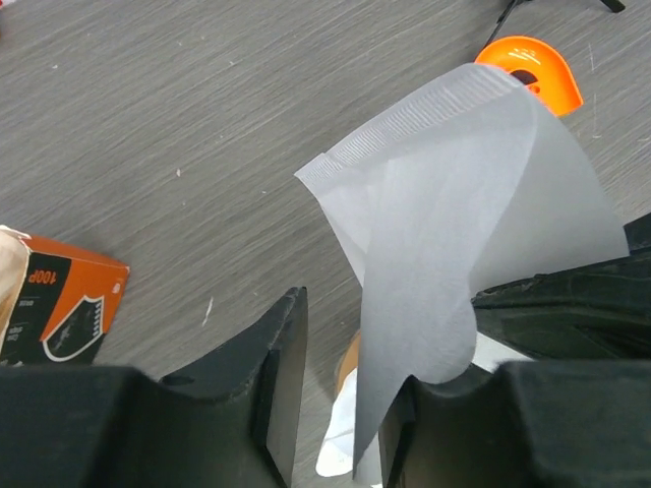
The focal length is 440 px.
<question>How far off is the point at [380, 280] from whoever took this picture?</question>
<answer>0.099 metres</answer>
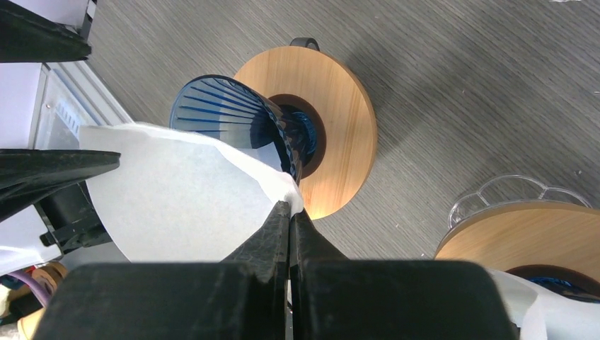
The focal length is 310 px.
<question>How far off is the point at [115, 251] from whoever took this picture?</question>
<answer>0.540 metres</answer>
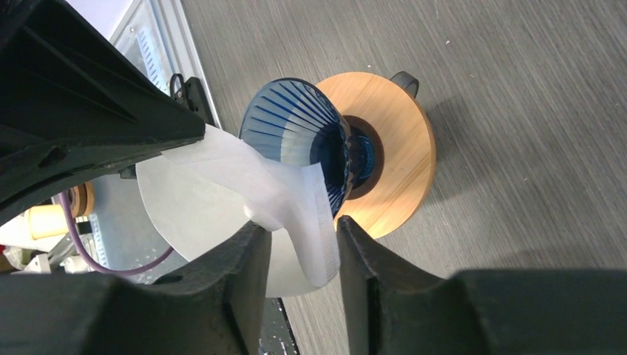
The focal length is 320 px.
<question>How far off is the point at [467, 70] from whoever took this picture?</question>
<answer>0.263 metres</answer>
